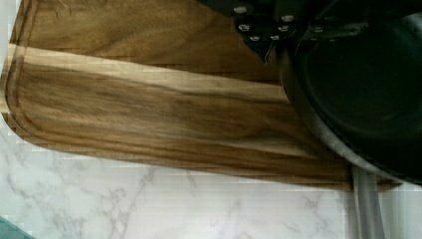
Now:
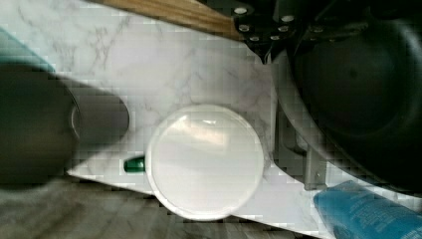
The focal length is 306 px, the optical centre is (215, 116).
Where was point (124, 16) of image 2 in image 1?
[147, 169]
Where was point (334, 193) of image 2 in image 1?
out of view
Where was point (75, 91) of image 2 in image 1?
out of view
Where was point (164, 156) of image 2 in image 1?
out of view
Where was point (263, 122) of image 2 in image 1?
out of view
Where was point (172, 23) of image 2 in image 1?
[205, 171]
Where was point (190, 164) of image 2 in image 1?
out of view
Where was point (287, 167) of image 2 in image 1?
out of view
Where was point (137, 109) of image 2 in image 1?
out of view
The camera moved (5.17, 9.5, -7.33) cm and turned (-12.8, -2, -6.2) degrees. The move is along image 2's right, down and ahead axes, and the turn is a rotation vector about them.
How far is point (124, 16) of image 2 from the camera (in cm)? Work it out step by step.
In image 1: (147, 169)
Lens distortion: small
With the camera's turn undone = (147, 169) rotated by (12.8, 2, 6.2) degrees = (157, 93)
Parallax in y = 93 - 16 = 77 px
Pixels from centre = 93 - 116 = -23 px
Depth = (focal length * move down - pixels from centre * move ahead) / parallax = (306 * 9.5 - (-23) * (-7.33)) / 77 = (2907 - 168.59) / 77 = 2738.41 / 77 = 35.6 cm
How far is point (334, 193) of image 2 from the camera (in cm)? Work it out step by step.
In image 1: out of view, so can't triangulate
Estimated depth ≈ 34.4 cm
